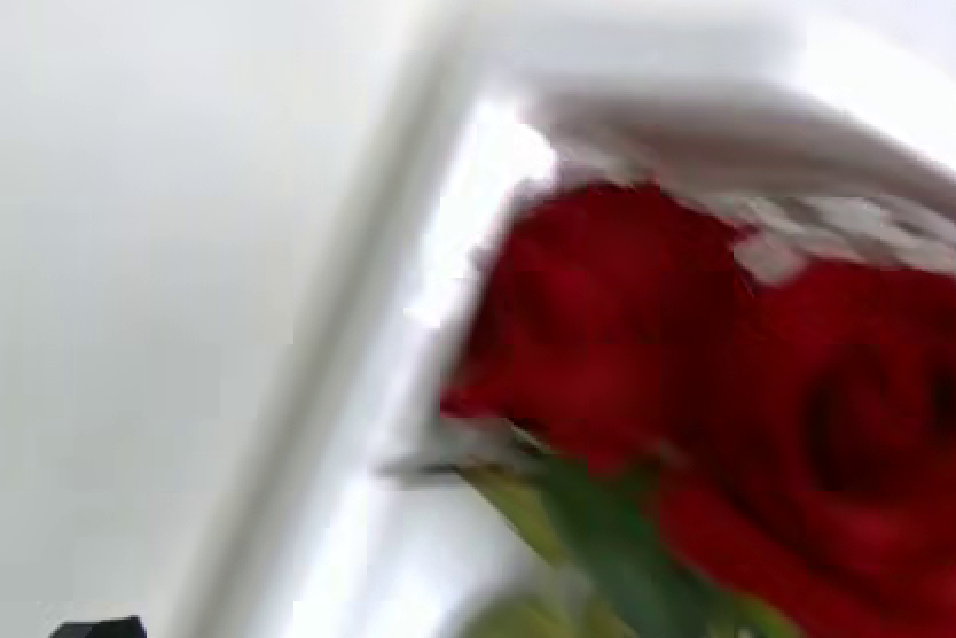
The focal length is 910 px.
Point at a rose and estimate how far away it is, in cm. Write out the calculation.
Position in the image: (583, 322)
Edge pixels: (538, 435), (661, 188)
Size in pixels = √((661 − 538)² + (435 − 188)²) = 276 px
True size ≈ 6.5 cm
Distance = focal length × true size ÷ size in pixels = 910 × 6.5 ÷ 276 = 21.4 cm
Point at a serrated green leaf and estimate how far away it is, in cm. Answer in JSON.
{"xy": [608, 535], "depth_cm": 21.6}
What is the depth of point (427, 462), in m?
0.223
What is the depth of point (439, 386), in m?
0.218
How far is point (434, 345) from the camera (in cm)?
21.5
